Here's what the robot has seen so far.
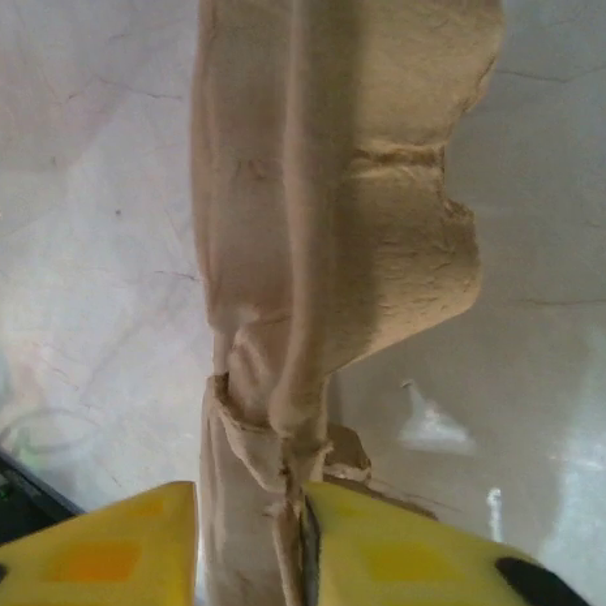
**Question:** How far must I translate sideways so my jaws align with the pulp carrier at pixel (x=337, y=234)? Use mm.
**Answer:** right: 15 millimetres

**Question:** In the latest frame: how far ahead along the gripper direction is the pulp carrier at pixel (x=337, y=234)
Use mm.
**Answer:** 17 millimetres

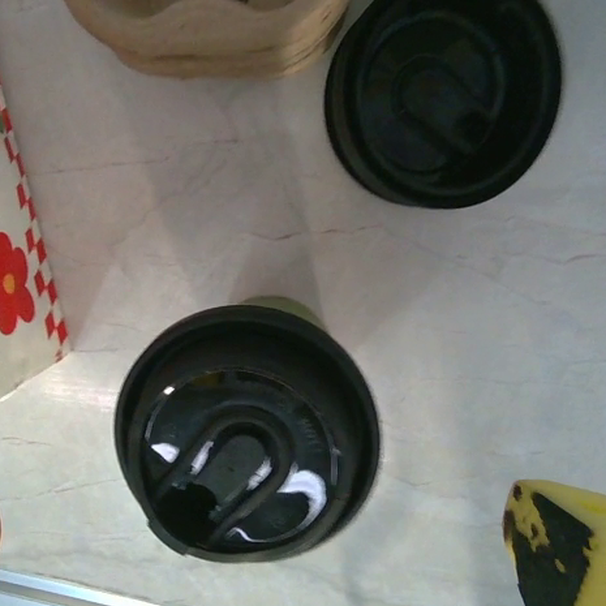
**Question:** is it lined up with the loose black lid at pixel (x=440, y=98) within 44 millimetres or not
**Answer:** no

